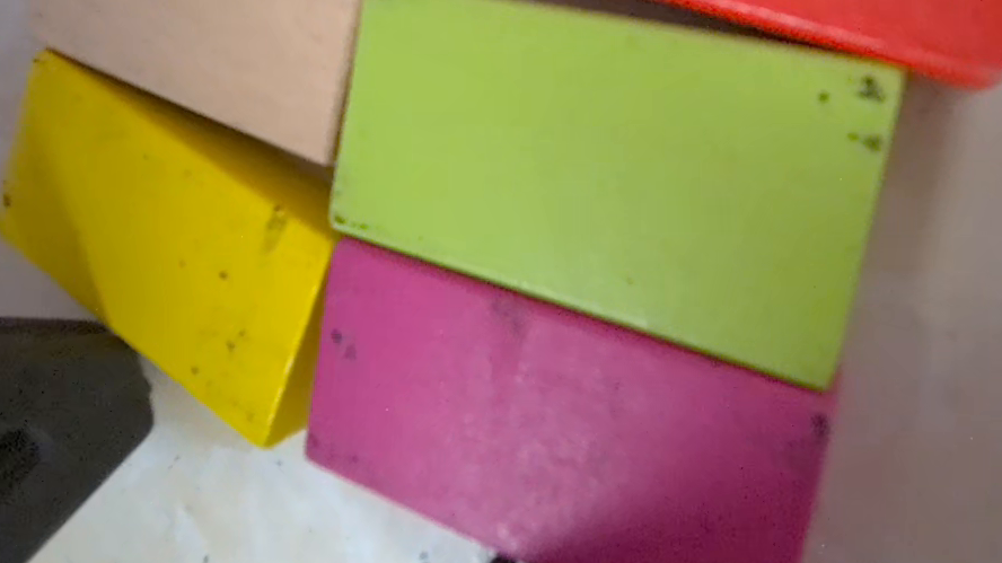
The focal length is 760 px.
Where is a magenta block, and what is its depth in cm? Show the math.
Pixel: (622, 459)
Opposite edges: (316, 379), (806, 534)
Apparent size = √((806 − 316)² + (534 − 379)²) = 514 px
Real size ≈ 5.9 cm
Distance = focal length × real size ÷ apparent size = 760 × 5.9 ÷ 514 = 8.7 cm
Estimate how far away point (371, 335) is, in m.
0.093
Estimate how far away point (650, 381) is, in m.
0.080
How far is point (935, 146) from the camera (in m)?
0.081
